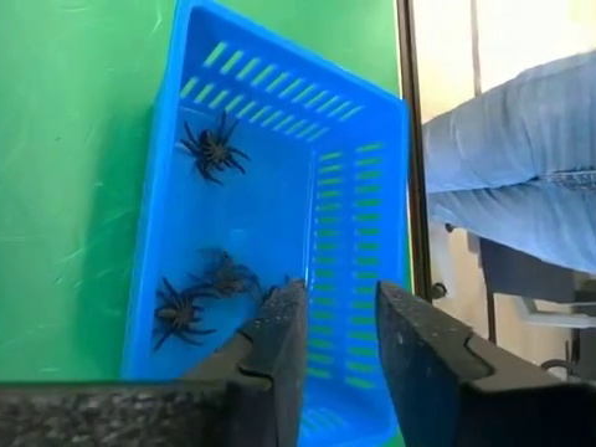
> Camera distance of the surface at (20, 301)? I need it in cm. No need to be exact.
About 14cm from the camera.
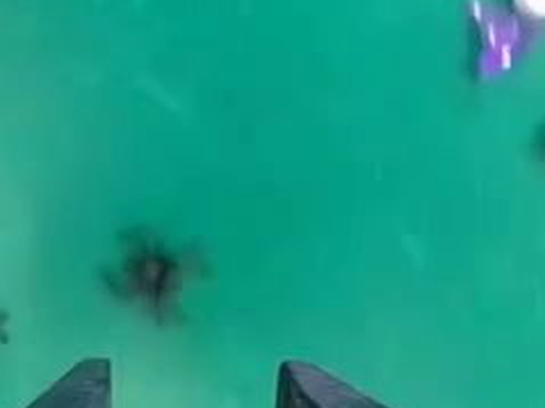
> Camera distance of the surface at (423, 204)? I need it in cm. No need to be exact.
About 25cm from the camera.
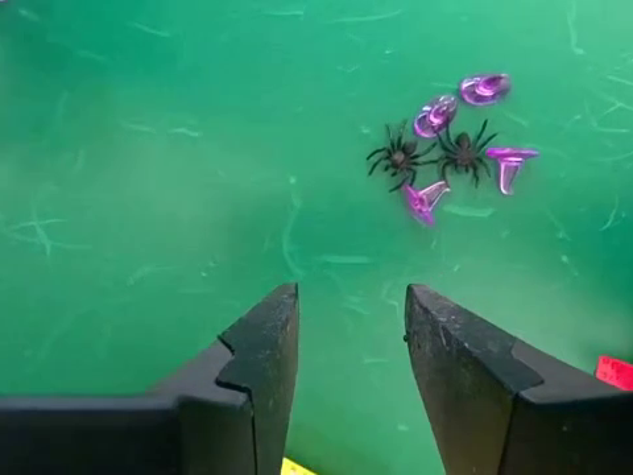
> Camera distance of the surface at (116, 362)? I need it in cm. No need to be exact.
About 22cm from the camera.
